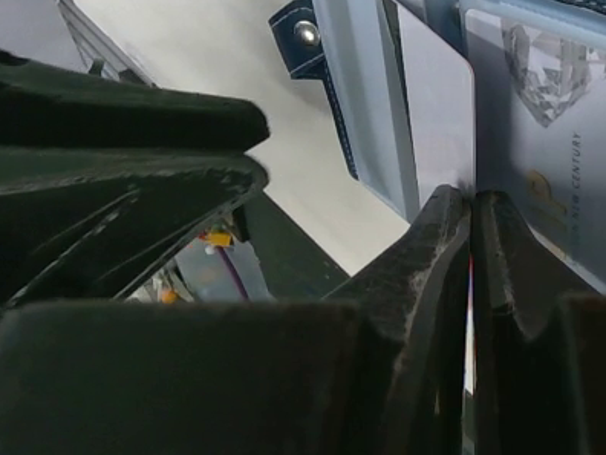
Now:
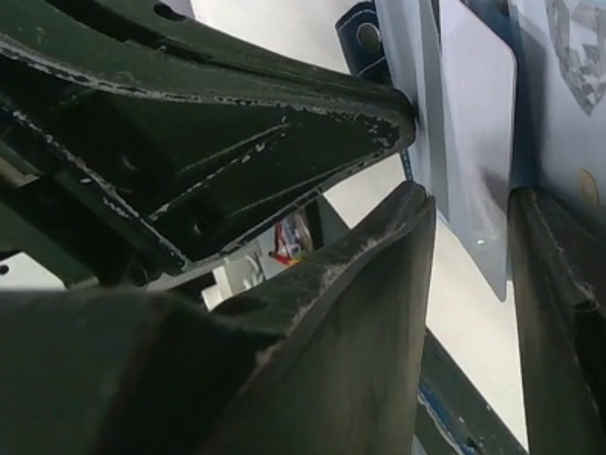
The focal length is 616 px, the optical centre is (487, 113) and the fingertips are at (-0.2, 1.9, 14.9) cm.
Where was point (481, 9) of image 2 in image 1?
[438, 25]
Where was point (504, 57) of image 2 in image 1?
[465, 74]
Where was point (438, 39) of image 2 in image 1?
[395, 50]
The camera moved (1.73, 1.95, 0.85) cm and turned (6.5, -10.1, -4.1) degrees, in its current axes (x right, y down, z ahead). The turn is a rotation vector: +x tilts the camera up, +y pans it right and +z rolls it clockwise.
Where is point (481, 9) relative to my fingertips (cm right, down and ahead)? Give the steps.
In image 1: (438, 25)
Lens distortion: small
Corrected for the turn = (438, 25) rotated by (-6.5, 10.1, 4.1) degrees = (551, 96)
Shift in y = 96 - 9 = 87 px
Pixels from centre = 96 - 113 = -17 px
Depth = (focal length * move down - pixels from centre * move ahead) / shift = (616 * 1.95 - (-17) * 0.85) / 87 = (1201.2 - (-14.45)) / 87 = 1215.65 / 87 = 14.0 cm
Right of the camera = (x - centre x) * depth / focal length = (481 - 487) * 14.0 / 616 = -0.1 cm
Down from the camera = (y - centre y) * depth / focal length = (9 - 113) * 14.0 / 616 = -2.4 cm
From the fingertips = (right, down, depth) - fingertips = (-0.1, -2.4, 14.0) - (-0.2, 1.9, 14.9) = (0.1, -4.3, -0.9) cm
Between the fingers? no
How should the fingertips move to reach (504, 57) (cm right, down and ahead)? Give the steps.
In image 1: (465, 74)
Lens distortion: small
Corrected for the turn = (465, 74) rotated by (-6.5, 10.1, 4.1) degrees = (575, 146)
Shift in y = 146 - 57 = 89 px
Pixels from centre = 146 - 113 = 33 px
Depth = (focal length * move down - pixels from centre * move ahead) / shift = (616 * 1.95 - 33 * 0.85) / 89 = (1201.2 - 28.05) / 89 = 1173.15 / 89 = 13.2 cm
Right of the camera = (x - centre x) * depth / focal length = (504 - 487) * 13.2 / 616 = 0.4 cm
Down from the camera = (y - centre y) * depth / focal length = (57 - 113) * 13.2 / 616 = -1.2 cm
From the fingertips = (right, down, depth) - fingertips = (0.4, -1.2, 13.2) - (-0.2, 1.9, 14.9) = (0.6, -3.1, -1.7) cm
Between the fingers? no
